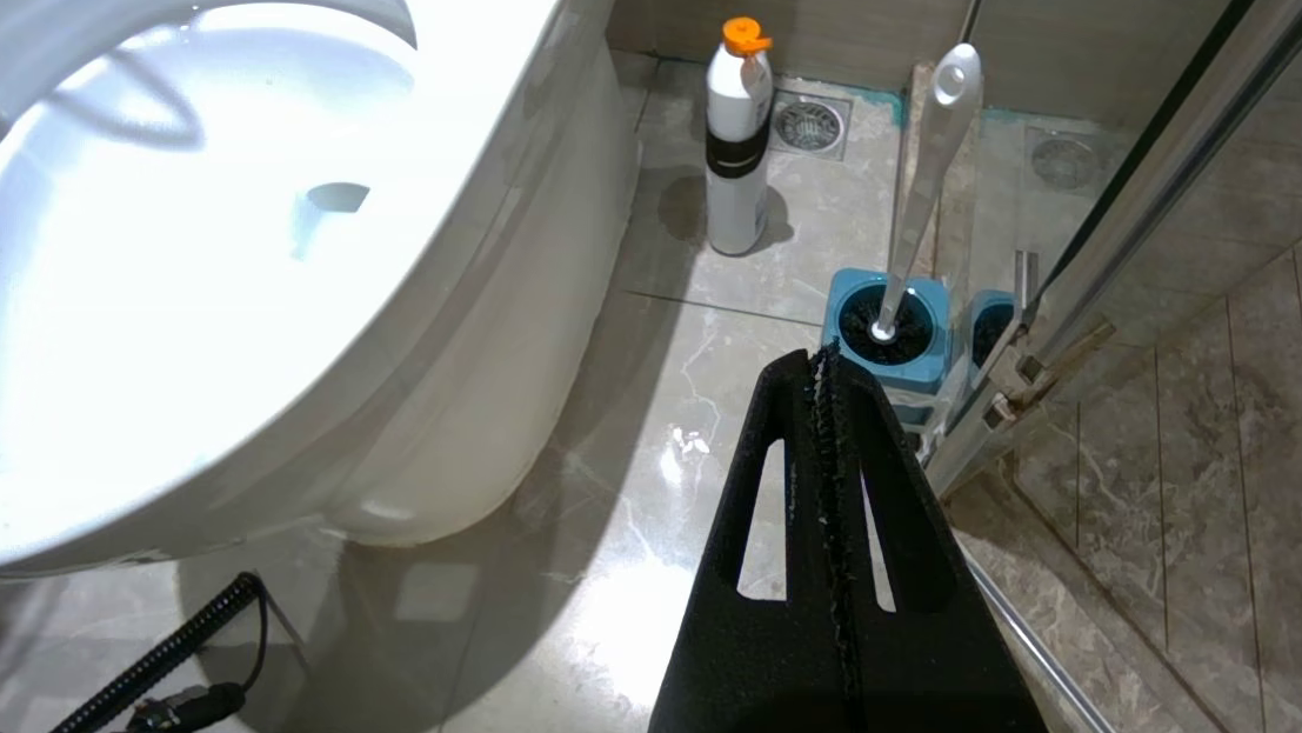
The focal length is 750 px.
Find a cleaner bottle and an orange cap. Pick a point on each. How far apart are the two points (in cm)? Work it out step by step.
Cleaner bottle: pixel (739, 79), depth ~ 64.5 cm
Orange cap: pixel (743, 32), depth ~ 61.7 cm
Offset in the image plane ~ 2.7 cm
Depth offset = 64.5 - 61.7 = 2.8 cm
Distance = sqrt(offset in the image plane**2 + depth offset**2) = sqrt(2.7**2 + 2.8**2) = 3.9 cm
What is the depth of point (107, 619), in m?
0.688
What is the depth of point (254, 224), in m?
0.577
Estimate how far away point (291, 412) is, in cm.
33.9
